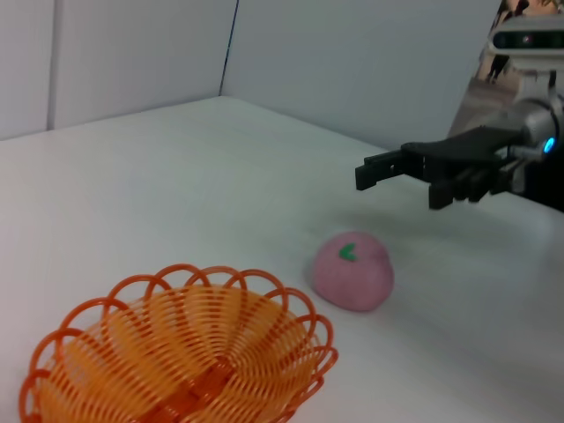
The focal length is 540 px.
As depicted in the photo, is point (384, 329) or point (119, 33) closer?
point (384, 329)

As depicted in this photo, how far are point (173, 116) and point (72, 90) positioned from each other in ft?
0.566

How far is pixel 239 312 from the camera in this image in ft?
1.157

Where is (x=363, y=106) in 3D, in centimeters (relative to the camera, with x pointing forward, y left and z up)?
(85.3, -13.9, 17.1)

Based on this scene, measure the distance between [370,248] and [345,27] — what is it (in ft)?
1.679

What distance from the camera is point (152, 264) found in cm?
42.1

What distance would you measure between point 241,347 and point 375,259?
0.133 m

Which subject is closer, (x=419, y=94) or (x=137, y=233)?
(x=137, y=233)

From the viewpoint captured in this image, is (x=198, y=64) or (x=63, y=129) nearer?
(x=63, y=129)

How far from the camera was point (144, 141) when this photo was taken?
2.171 feet

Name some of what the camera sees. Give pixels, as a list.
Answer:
- basket [299, 310]

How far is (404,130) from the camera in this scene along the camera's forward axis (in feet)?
2.758

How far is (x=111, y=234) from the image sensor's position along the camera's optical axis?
449 mm

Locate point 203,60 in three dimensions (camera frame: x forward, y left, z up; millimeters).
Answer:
(838, 113, 239)

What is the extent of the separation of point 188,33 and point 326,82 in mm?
230

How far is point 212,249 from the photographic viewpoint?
1.510ft

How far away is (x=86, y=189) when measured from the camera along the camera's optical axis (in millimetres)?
514

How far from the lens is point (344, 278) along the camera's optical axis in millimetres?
410
